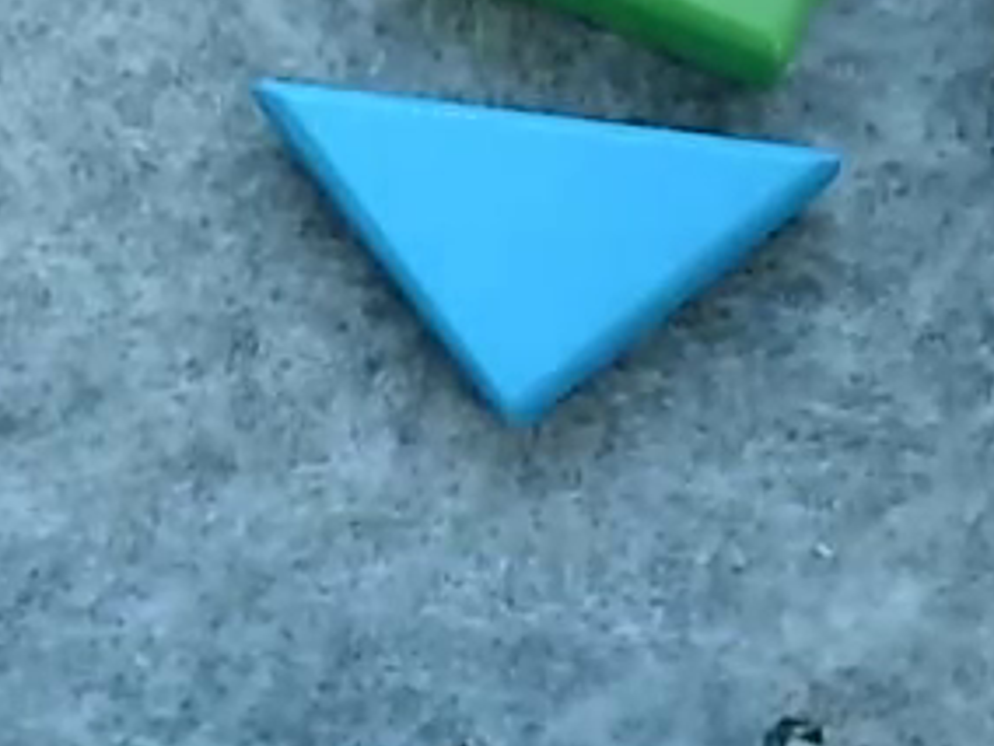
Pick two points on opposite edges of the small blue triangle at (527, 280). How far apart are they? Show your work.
True span ≈ 2.4 cm
Edges: (511, 417), (549, 112)
Apparent span = √((549 - 511)² + (417 - 112)²) = 307 px
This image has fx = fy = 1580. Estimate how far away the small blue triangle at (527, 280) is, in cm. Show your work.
Distance from the camera = focal length · true span / apparent span = 1580 · 2.4 / 307 = 12.4 cm
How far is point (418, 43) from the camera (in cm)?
13.1
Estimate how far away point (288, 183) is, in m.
0.130
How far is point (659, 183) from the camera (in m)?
0.122
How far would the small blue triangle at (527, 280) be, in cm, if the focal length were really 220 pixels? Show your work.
Distance from the camera = focal length · true span / apparent span = 220 · 2.4 / 307 = 1.7 cm
